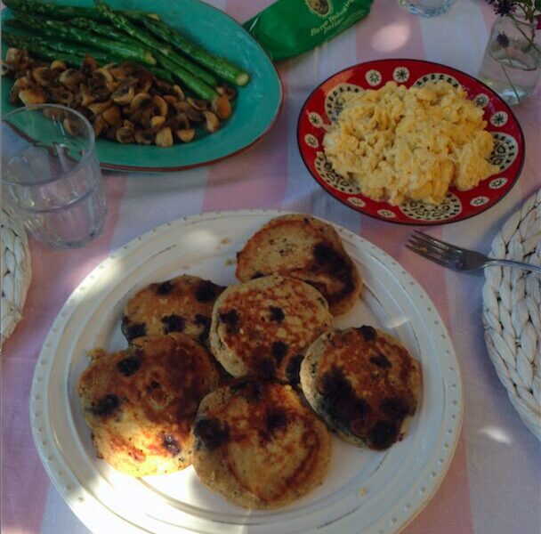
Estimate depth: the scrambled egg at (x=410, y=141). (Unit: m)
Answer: 0.761
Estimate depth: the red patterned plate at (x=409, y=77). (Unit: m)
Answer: 0.840
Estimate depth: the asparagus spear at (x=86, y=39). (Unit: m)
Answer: 0.851
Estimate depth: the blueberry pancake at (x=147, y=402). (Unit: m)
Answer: 0.614
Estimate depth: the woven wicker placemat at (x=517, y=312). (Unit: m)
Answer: 0.683
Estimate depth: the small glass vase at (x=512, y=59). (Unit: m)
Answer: 0.835
